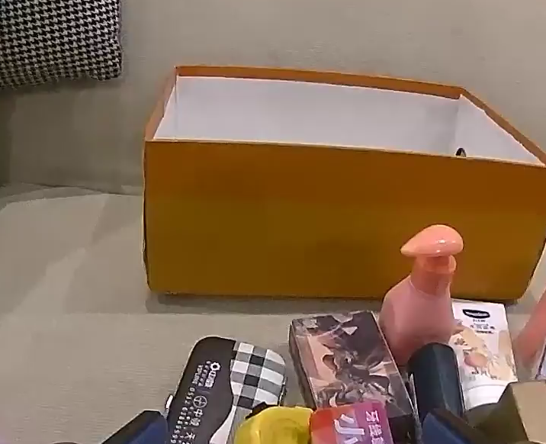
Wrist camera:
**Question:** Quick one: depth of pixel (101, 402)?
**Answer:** 35.5 cm

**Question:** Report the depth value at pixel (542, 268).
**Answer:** 51.1 cm

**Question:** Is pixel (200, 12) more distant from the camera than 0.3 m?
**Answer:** yep

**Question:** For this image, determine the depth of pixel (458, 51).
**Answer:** 56.5 cm

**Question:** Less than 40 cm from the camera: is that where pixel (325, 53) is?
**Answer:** nope

